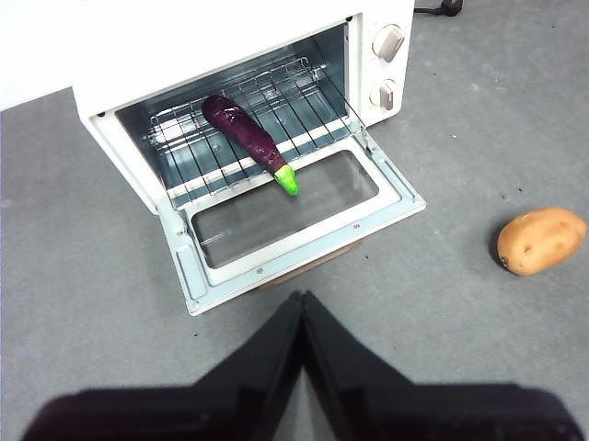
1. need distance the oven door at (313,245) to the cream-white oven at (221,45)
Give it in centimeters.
I'd say 22.9 centimeters.
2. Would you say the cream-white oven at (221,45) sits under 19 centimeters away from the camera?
No.
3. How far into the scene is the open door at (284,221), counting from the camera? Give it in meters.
The camera is 0.547 meters from the open door at (284,221).
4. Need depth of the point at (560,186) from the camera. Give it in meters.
Looks like 0.528 meters.
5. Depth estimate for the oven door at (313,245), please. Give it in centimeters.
I'd estimate 46.9 centimeters.
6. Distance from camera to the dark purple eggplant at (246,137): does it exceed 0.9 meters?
No.
